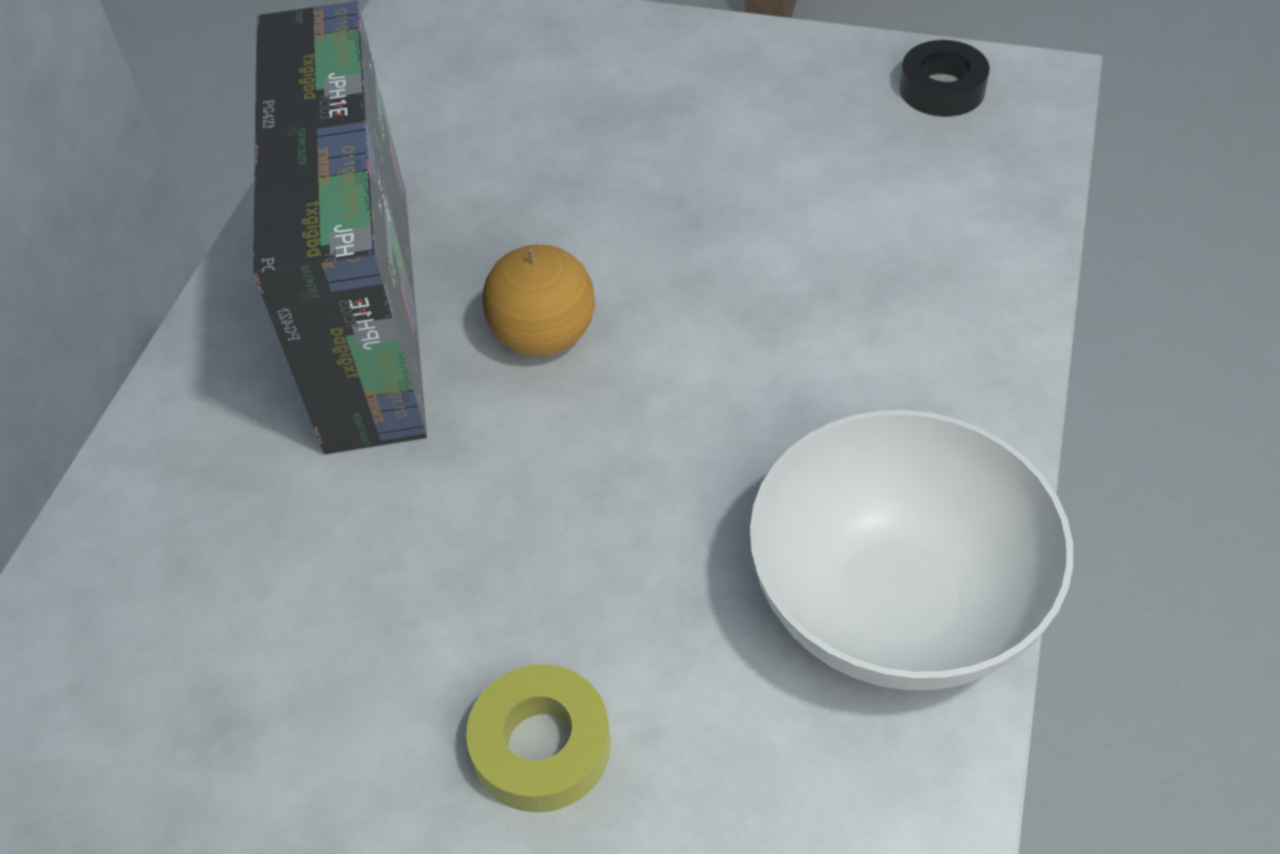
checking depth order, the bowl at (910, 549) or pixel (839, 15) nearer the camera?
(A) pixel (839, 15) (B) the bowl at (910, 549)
B
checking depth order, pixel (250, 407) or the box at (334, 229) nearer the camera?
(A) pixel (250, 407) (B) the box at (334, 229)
B
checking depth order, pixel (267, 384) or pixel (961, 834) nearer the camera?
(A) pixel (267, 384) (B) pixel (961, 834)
B
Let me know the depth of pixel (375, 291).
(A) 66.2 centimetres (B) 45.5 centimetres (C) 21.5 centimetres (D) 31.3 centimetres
A
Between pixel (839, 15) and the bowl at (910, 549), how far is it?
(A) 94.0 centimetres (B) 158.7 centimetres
B
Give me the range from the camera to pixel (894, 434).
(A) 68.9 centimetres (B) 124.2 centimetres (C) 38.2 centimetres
A
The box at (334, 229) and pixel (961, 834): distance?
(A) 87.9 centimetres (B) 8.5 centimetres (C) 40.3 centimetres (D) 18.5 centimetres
C
